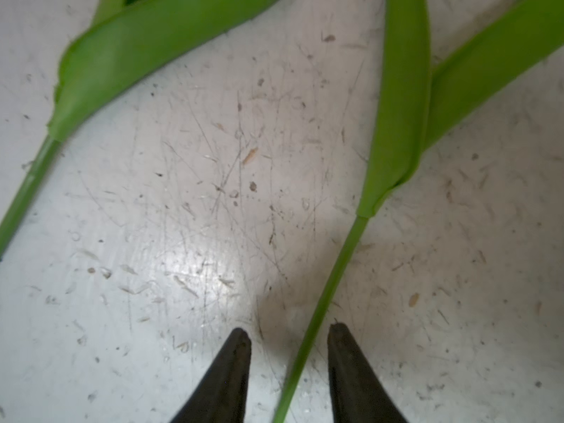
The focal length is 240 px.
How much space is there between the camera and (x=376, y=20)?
9.7 cm

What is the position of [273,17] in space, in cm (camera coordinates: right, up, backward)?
(-0.4, 7.6, -9.8)

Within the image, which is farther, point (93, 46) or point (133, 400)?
point (133, 400)

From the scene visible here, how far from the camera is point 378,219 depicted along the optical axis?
0.103 metres

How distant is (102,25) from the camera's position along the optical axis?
0.089 m

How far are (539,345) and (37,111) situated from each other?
244mm

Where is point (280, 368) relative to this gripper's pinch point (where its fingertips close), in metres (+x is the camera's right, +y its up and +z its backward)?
(-0.003, -0.019, -0.015)

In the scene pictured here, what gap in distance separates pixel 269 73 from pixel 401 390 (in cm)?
14.5

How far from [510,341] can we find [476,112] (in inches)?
3.81

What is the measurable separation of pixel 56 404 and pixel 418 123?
0.650 ft

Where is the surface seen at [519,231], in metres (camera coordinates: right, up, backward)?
(0.104, -0.008, -0.102)

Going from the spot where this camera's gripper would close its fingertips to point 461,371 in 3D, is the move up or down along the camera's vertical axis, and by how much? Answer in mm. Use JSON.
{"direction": "down", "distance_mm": 19}

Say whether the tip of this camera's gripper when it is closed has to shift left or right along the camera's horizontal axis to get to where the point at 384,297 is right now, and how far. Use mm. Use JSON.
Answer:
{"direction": "right", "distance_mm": 44}

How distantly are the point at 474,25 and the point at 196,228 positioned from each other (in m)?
0.142

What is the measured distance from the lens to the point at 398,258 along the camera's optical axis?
0.105 m

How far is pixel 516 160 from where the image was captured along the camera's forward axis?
10.0cm

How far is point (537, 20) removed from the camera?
85 millimetres

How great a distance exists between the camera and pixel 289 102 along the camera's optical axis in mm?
100

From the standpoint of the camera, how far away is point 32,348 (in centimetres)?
11.4

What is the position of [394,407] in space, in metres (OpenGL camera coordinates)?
(0.030, -0.049, -0.064)

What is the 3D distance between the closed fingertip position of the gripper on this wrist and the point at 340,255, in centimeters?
4.0

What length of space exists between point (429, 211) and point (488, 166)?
30 mm

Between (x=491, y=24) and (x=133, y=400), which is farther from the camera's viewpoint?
(x=133, y=400)

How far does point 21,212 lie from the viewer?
10.7 cm
